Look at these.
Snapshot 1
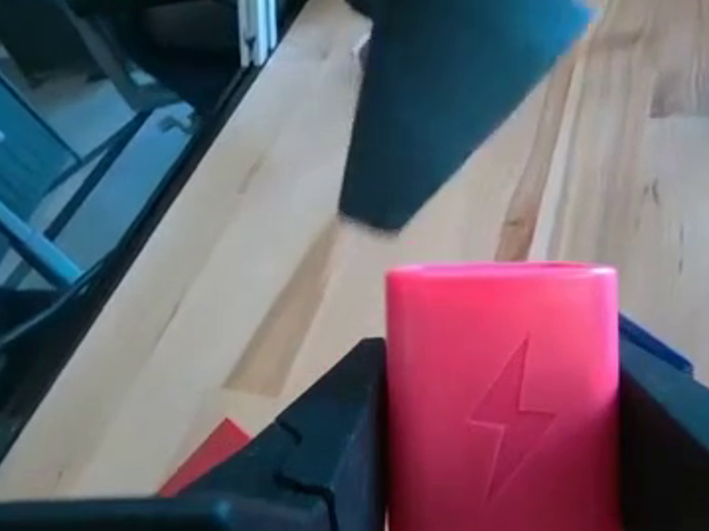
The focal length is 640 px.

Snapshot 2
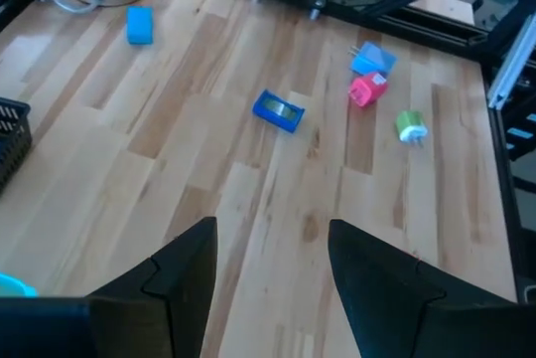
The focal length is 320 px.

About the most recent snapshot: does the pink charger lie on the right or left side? Right
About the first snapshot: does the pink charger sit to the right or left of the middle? Right
